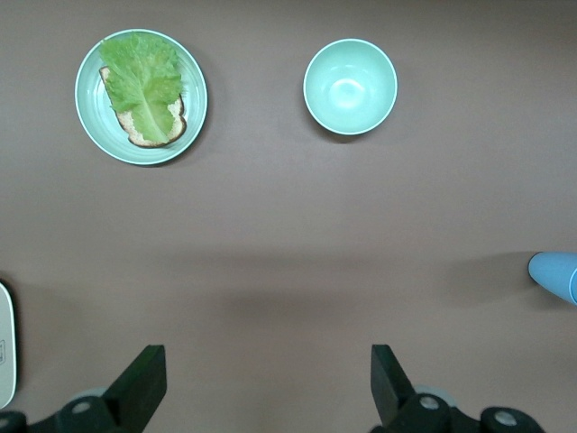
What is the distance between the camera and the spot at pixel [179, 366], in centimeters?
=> around 60.1 cm
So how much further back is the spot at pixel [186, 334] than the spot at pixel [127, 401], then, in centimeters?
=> around 47.7 cm
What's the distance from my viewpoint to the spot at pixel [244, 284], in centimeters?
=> around 58.5 cm
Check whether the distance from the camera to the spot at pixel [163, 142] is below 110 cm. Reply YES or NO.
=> YES
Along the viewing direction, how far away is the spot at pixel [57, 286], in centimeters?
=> around 58.4 cm
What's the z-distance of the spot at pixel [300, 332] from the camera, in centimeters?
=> around 59.5 cm
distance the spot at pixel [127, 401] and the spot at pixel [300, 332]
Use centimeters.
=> around 50.1 cm
